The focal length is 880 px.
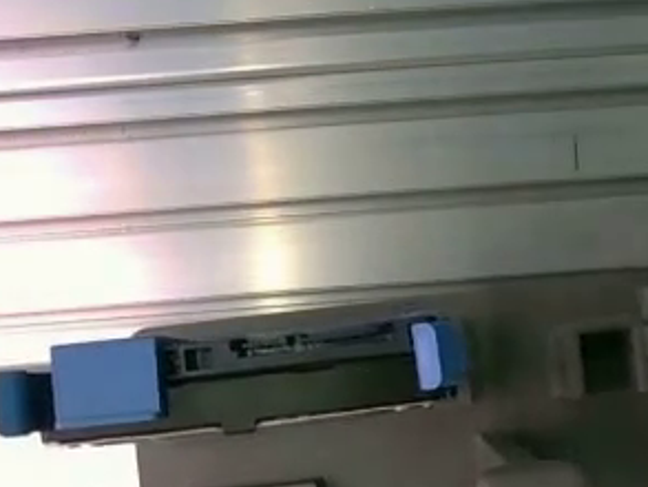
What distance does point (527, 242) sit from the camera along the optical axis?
37.4 centimetres

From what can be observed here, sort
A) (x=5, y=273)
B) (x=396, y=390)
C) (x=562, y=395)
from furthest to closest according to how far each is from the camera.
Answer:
(x=5, y=273)
(x=562, y=395)
(x=396, y=390)

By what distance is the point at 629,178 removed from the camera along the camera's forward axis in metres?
0.373

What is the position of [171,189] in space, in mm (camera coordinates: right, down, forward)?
(-65, -23, 398)

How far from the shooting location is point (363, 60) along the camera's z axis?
39.6cm

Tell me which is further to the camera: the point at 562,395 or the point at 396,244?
the point at 396,244

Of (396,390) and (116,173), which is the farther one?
(116,173)

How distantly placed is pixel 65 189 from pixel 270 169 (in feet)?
0.295

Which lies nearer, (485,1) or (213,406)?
(213,406)

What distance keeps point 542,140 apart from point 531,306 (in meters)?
0.073

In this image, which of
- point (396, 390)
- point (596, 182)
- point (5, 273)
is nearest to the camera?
point (396, 390)

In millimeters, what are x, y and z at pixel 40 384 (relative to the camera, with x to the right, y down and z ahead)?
(-70, 35, 227)

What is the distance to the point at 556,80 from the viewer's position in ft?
1.258

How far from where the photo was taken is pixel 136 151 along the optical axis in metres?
0.403

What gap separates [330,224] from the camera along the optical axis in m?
0.386

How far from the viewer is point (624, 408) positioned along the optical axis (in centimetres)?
35.4

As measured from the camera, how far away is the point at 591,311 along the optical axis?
36.2 cm

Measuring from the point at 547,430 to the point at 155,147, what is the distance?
20.9 cm

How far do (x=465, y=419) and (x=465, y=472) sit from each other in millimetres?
22

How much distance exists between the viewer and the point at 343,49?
1.304ft

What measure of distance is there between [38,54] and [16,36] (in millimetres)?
12

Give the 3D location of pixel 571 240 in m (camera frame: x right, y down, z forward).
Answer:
(0.107, -0.002, 0.372)

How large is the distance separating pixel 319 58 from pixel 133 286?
0.419 feet
